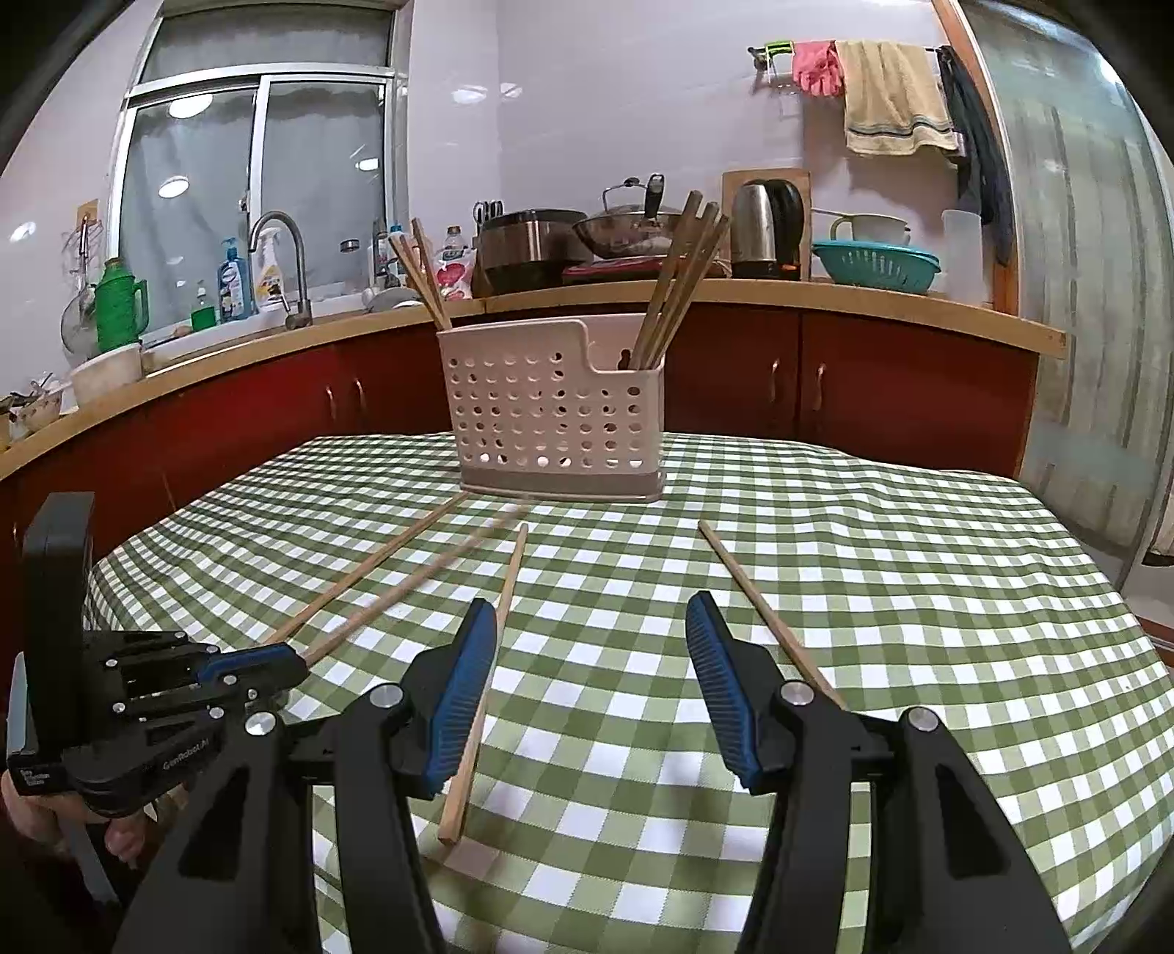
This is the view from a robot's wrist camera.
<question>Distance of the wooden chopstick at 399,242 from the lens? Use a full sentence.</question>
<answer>The wooden chopstick at 399,242 lies at roughly 31.3 cm from the camera.</answer>
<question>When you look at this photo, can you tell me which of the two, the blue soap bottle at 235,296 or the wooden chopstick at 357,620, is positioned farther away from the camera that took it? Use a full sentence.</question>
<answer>In this photo, of the blue soap bottle at 235,296 and the wooden chopstick at 357,620, the more distant one is the blue soap bottle.</answer>
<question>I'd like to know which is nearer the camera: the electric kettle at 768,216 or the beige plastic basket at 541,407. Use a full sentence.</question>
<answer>The nearer to the camera, of the electric kettle at 768,216 and the beige plastic basket at 541,407, is the beige plastic basket.</answer>
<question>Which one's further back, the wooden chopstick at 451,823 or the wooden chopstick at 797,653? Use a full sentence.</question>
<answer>Between the wooden chopstick at 797,653 and the wooden chopstick at 451,823, the one that lies farther from the camera is the wooden chopstick at 797,653.</answer>
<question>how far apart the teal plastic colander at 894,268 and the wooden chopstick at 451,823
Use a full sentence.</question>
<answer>From the teal plastic colander at 894,268 to the wooden chopstick at 451,823 it is 99.0 cm.</answer>
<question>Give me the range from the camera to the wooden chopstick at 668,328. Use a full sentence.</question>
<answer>The camera sees the wooden chopstick at 668,328 at a depth of 29.2 cm.</answer>
